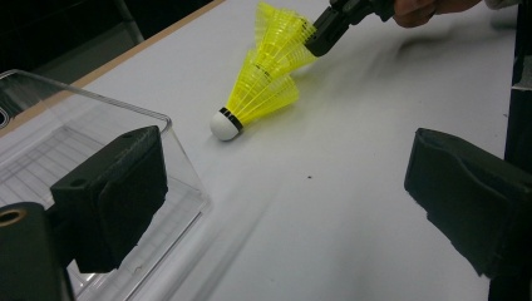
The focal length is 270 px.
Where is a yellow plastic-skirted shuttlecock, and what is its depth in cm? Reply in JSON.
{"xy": [265, 92], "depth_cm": 25.3}
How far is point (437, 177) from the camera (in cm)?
7.7
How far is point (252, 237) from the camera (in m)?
0.179
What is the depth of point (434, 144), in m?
0.078
